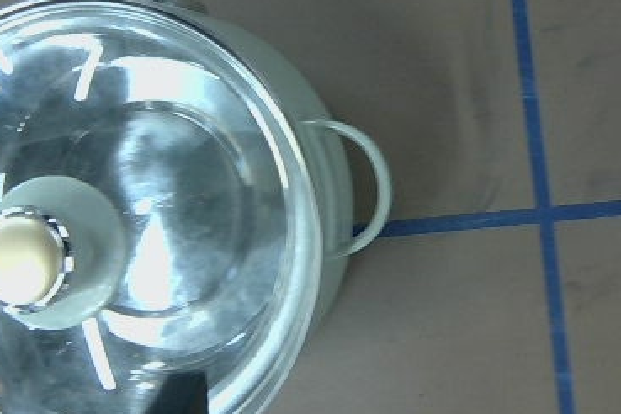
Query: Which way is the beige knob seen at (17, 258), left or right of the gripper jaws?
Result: My answer: left.
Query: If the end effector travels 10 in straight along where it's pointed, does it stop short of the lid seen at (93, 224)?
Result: no
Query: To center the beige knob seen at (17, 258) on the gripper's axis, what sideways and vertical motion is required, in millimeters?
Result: Shift 162 mm left and 22 mm down.
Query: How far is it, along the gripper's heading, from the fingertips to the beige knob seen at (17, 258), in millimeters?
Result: About 158 mm.
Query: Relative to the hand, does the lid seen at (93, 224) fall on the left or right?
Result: Going by the photo, left.
